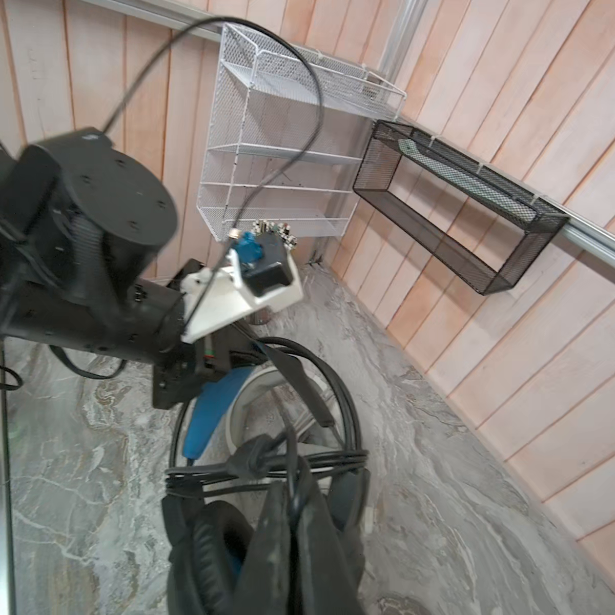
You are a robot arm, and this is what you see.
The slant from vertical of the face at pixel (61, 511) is 90 degrees.
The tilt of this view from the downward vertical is 53 degrees.
